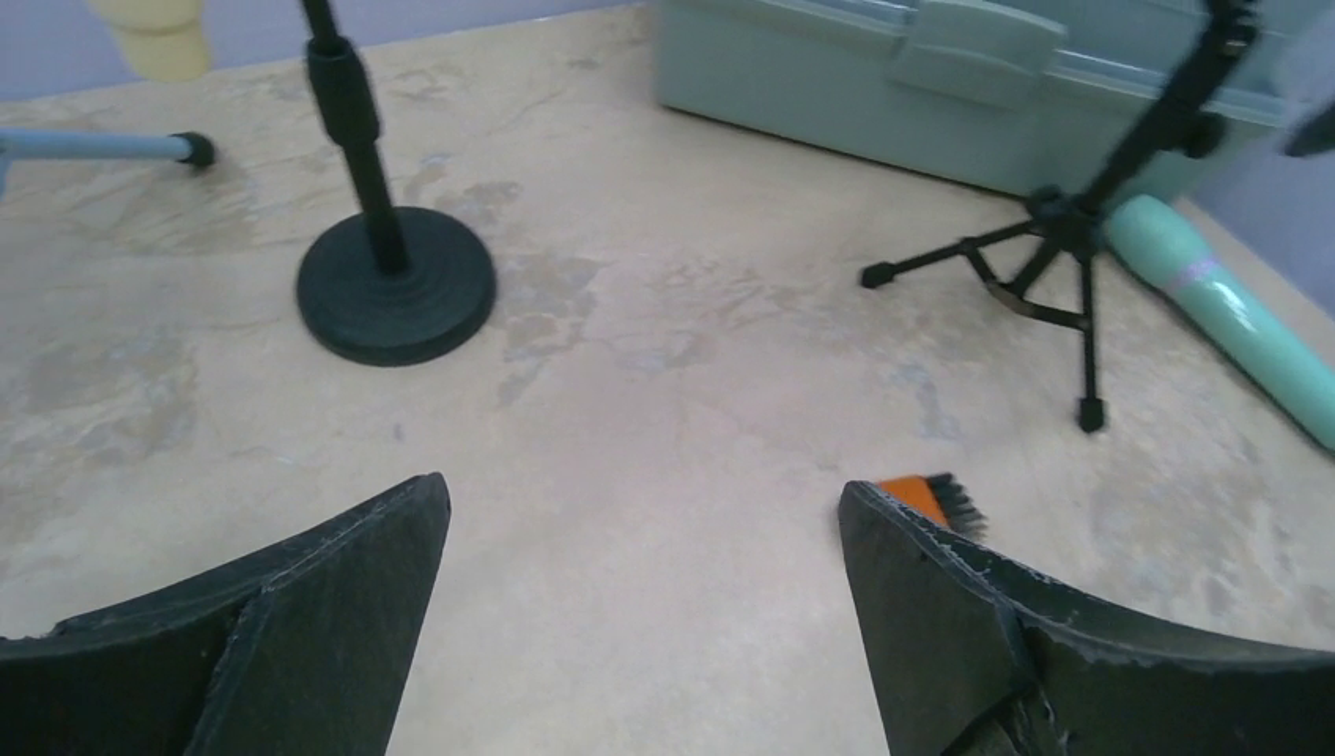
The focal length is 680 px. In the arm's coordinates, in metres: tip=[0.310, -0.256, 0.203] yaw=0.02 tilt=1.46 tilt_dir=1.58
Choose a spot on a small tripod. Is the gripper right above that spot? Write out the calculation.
Small tripod: pixel (1175, 126)
Spot straight below the gripper: (605, 682)
Offset right in the image ~ 0.251 m
Offset up in the image ~ 0.221 m
Image right, in the arm's axes = (cos(yaw), sin(yaw)) = (cos(0.02), sin(0.02)) = (1.000, 0.020)
Image up, in the arm's axes = (-sin(yaw), cos(yaw)) = (-0.020, 1.000)
Move = offset right * image right + offset up * image up = 0.251 * (1.000, 0.020) + 0.221 * (-0.020, 1.000) = (0.247, 0.226) m
New position = tip + move = (0.310, -0.256) + (0.247, 0.226) = (0.557, -0.030) m
Distance to move = sqrt(0.247**2 + 0.226**2) = 0.335 m
Lined up (within 0.02 m)? 0.335 >= 0.02, so no
